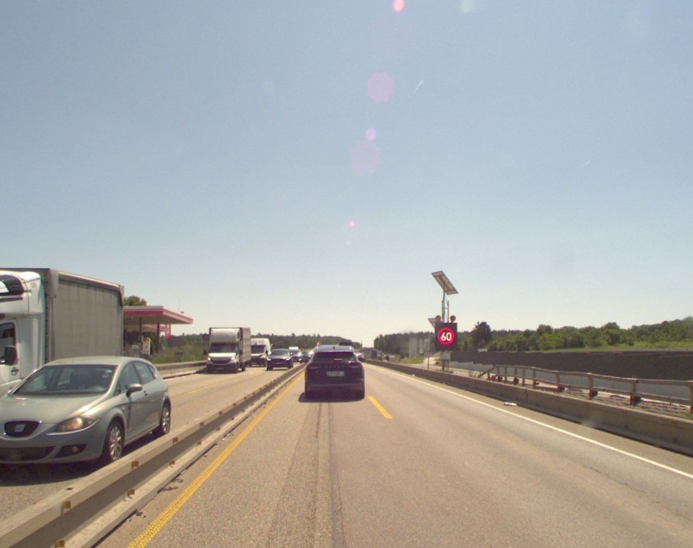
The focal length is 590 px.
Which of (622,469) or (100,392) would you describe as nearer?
(622,469)

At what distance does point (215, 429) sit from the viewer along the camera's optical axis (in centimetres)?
958

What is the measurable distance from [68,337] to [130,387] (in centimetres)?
440

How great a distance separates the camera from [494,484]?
635 centimetres

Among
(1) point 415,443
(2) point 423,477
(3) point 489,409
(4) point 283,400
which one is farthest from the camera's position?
(4) point 283,400

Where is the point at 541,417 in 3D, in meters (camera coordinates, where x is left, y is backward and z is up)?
(-4.26, -12.86, -3.12)

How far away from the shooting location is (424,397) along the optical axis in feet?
57.7

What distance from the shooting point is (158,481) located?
6.03 meters

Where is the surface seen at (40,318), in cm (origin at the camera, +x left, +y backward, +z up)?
(604, -1142, -88)

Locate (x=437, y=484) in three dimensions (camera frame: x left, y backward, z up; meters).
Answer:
(-0.99, -6.26, -2.27)

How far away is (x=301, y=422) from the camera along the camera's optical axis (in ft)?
38.9

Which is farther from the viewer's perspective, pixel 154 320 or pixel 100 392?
pixel 154 320

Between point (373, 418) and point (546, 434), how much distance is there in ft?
12.0

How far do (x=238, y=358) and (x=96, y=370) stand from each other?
101ft

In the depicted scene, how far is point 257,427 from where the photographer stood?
36.3 feet

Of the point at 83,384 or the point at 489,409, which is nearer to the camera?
the point at 83,384

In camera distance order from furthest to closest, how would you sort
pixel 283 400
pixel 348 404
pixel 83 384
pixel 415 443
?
pixel 283 400 → pixel 348 404 → pixel 83 384 → pixel 415 443

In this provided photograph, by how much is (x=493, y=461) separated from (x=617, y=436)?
3837mm

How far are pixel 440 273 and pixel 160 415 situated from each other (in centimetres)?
2841

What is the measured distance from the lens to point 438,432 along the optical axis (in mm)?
10255

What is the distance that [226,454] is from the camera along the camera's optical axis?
26.8 ft

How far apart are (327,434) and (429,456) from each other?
2.58 m

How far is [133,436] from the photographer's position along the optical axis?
834cm
